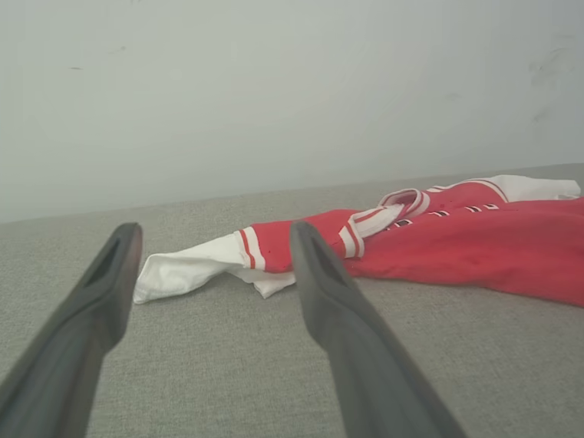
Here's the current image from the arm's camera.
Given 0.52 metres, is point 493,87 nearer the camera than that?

no

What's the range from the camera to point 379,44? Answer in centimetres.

64.5 centimetres

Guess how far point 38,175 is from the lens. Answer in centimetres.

57.8 centimetres

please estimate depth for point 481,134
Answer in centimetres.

78.5 centimetres

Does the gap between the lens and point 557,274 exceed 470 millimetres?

no

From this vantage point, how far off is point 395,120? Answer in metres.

0.717 metres

